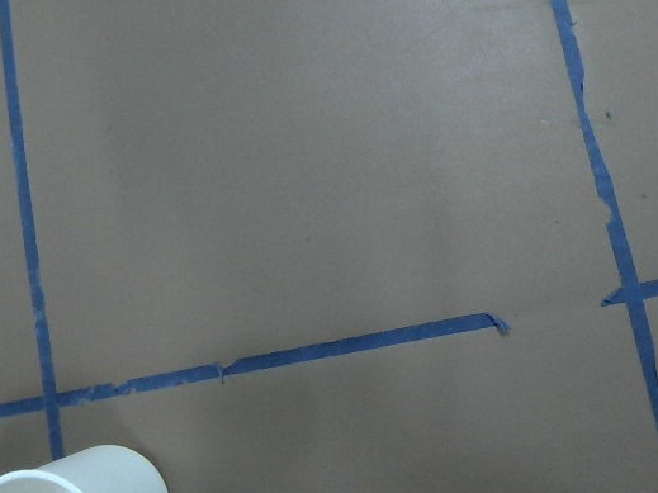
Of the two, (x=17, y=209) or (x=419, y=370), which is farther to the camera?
(x=17, y=209)

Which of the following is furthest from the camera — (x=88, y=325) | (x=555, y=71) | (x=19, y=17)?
(x=19, y=17)

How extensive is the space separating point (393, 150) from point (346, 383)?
0.517 feet

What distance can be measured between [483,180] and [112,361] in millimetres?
282

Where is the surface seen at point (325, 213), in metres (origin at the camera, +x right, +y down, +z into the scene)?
(-0.002, -0.022, 0.396)

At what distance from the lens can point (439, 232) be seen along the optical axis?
15.02 inches

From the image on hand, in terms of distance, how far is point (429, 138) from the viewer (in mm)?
389

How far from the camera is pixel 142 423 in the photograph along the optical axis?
402 mm

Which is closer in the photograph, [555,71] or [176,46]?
[555,71]

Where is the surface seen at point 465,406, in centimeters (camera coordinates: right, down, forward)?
(8.6, 10.0, 36.7)

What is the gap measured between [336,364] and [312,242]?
8.2 centimetres

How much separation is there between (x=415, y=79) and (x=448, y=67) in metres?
0.023

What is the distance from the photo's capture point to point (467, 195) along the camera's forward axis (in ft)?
1.250

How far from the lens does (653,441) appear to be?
34.6 centimetres

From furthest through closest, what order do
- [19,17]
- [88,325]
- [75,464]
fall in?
[19,17] > [88,325] > [75,464]

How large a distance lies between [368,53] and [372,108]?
39 mm

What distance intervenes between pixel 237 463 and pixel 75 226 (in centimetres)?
20.4

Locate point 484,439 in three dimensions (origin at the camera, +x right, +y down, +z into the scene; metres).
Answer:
(0.097, 0.120, 0.363)

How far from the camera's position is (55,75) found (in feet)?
1.456

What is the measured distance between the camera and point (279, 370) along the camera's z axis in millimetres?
390

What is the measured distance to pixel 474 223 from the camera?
0.378 m

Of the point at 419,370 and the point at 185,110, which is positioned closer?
the point at 419,370

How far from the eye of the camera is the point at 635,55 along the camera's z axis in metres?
0.372
